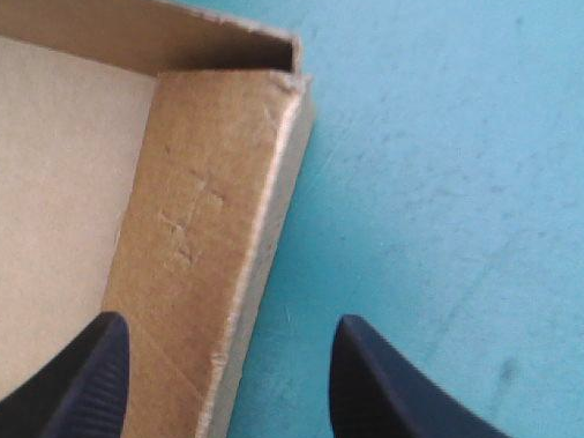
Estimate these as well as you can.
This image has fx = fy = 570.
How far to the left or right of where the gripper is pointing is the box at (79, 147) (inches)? Best guess: 2.8 in left.
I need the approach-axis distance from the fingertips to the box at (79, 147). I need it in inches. Looks like 6.3 in.
